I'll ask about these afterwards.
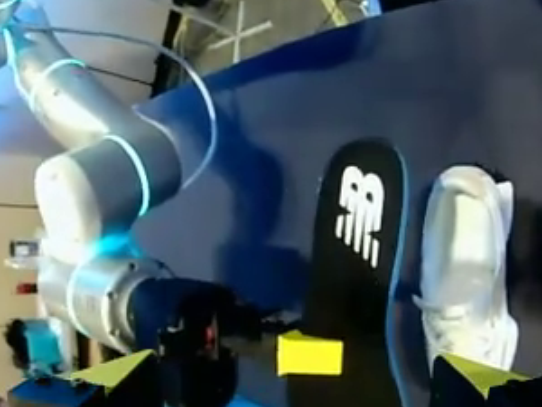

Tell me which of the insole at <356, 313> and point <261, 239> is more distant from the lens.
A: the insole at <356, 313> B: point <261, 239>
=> B
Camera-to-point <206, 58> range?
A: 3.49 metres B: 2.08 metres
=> B
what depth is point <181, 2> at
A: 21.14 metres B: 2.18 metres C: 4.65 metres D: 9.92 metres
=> B
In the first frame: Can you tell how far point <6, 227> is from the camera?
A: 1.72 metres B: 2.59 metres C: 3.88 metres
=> A
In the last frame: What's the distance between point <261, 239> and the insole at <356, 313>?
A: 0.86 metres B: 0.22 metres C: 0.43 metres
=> C
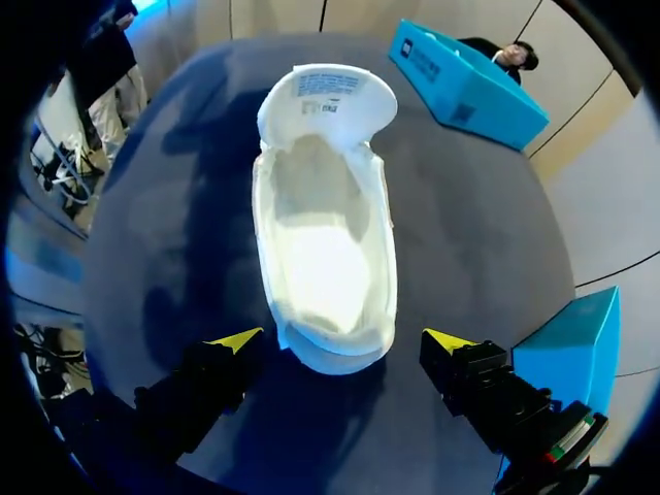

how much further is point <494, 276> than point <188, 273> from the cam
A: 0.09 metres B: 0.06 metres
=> B
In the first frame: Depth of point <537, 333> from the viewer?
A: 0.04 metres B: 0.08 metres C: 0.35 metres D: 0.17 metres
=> C
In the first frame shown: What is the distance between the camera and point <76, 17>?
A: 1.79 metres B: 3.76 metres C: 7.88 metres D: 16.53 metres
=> A
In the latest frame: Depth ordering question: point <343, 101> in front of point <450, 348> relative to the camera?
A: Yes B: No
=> B
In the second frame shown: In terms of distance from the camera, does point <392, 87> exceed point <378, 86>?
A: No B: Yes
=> B
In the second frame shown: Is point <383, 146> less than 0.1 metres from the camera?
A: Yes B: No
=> B
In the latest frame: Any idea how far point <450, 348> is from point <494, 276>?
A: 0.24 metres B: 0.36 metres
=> A
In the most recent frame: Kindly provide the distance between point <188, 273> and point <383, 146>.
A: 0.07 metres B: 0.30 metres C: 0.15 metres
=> B
